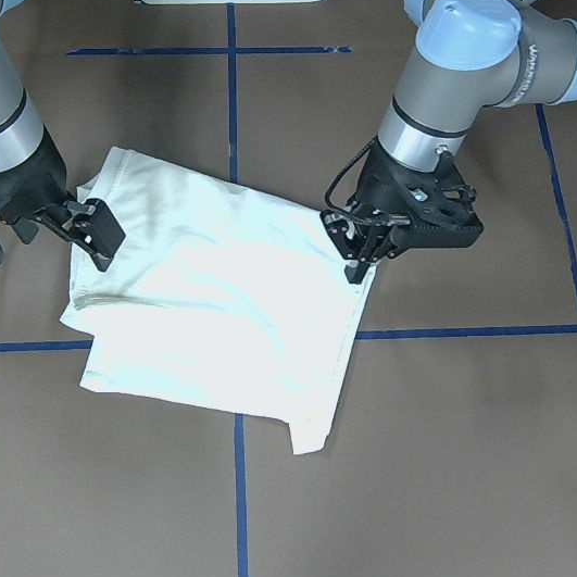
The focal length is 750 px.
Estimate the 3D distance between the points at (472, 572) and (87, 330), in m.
0.470
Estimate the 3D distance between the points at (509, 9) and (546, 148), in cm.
38.6
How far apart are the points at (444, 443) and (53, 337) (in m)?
0.438
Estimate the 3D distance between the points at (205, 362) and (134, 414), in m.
0.092
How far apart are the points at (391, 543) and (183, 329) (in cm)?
30.8
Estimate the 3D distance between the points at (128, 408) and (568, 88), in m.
0.540
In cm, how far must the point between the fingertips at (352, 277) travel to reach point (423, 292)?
9.5
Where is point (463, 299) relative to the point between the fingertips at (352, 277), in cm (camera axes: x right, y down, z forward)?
13.1, 2.7, 3.4
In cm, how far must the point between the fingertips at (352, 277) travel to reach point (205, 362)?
18.6
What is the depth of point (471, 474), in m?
0.784
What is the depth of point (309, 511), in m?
0.762
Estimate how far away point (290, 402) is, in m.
0.777
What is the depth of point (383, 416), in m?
0.806
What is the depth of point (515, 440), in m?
0.801
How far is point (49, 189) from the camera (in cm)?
63.9
